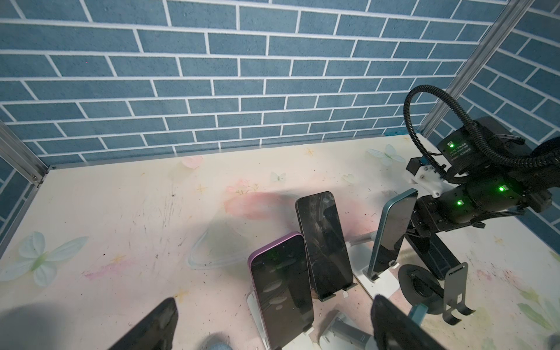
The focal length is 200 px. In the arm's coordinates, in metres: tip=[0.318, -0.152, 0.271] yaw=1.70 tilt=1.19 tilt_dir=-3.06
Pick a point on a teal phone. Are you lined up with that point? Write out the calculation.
Teal phone: pixel (394, 230)
Spot straight below the gripper: below the image
Offset right in the image ≈ 0.208 m
Offset up in the image ≈ 0.130 m
Image right, in the arm's axes = (cos(yaw), sin(yaw)) = (cos(1.70), sin(1.70)) = (-0.129, 0.992)
Image up, in the arm's axes = (-sin(yaw), cos(yaw)) = (-0.992, -0.129)
Move = offset right × image right + offset up × image up = 0.208 × (-0.129, 0.992) + 0.130 × (-0.992, -0.129) = (-0.156, 0.190) m
Target = tip + move = (0.318, -0.152) + (-0.156, 0.190) = (0.162, 0.038) m
Length of the move = √((-0.156)² + 0.190²) = 0.246 m
Lined up (within 0.02 m)? 0.246 ≥ 0.02, so no
